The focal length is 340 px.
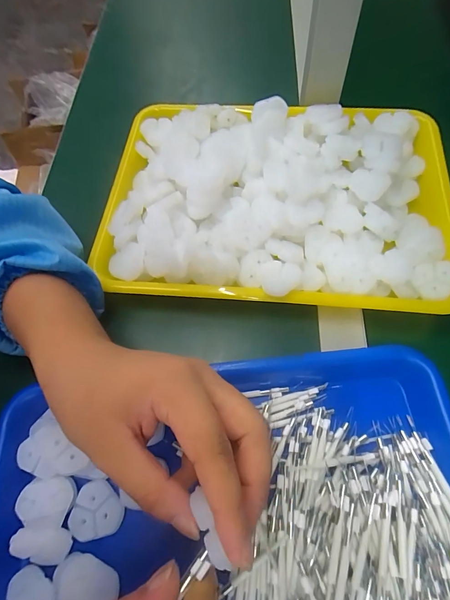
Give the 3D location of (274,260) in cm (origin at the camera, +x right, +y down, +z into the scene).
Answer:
(4.5, -3.4, 30.0)

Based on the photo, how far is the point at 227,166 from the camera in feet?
1.153

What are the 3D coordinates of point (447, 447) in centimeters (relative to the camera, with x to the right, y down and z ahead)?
(16.2, 10.7, 23.6)

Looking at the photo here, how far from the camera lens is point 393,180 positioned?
331 millimetres

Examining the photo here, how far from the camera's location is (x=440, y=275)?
11.41 inches

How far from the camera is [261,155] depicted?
1.108 ft

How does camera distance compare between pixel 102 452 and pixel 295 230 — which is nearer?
pixel 102 452

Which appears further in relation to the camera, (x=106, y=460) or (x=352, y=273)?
(x=352, y=273)

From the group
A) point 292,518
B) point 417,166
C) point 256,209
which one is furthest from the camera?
point 417,166

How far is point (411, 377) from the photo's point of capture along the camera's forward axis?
0.255 m

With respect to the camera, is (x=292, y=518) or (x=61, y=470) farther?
(x=61, y=470)

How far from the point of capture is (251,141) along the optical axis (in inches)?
13.69

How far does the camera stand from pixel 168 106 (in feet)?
1.325

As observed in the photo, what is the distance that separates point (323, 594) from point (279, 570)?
28 mm

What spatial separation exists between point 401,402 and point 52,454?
264mm

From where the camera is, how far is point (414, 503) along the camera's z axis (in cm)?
21.0

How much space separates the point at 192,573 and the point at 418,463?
174mm

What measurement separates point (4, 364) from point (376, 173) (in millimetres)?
379

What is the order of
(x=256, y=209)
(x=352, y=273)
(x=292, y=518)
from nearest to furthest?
(x=292, y=518) < (x=352, y=273) < (x=256, y=209)

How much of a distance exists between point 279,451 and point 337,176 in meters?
0.269

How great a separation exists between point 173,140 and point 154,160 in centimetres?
3.2

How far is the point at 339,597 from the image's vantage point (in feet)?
0.588

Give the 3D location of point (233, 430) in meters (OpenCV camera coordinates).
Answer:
(0.005, 0.071, 0.182)
